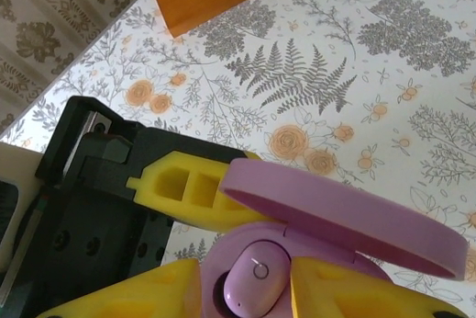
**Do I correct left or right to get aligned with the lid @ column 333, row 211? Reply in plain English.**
Right, judging by the image.

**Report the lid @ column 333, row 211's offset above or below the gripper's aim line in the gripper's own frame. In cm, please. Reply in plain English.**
Nudge it 2.7 centimeters up.

